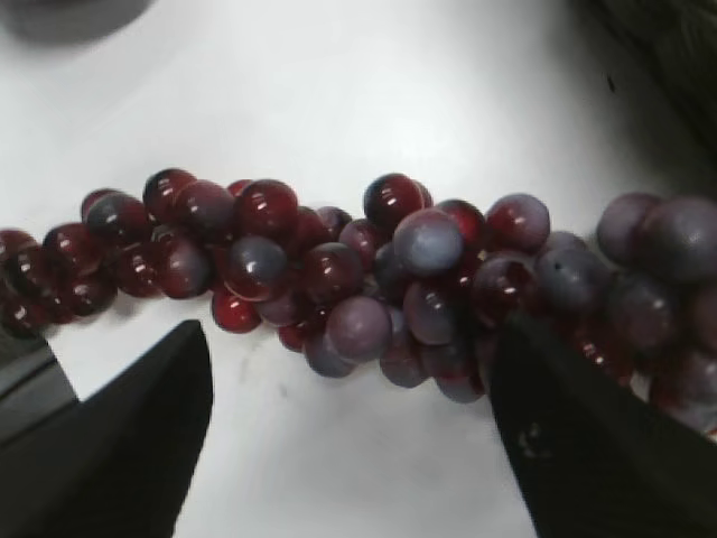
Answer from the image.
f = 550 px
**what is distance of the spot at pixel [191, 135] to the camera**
8.1 inches

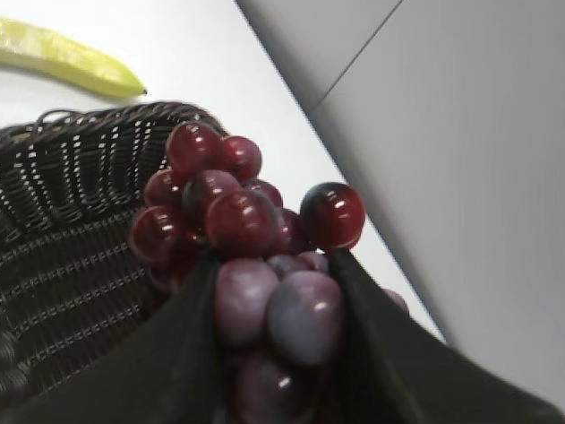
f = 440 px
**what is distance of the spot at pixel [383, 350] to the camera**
2.9 inches

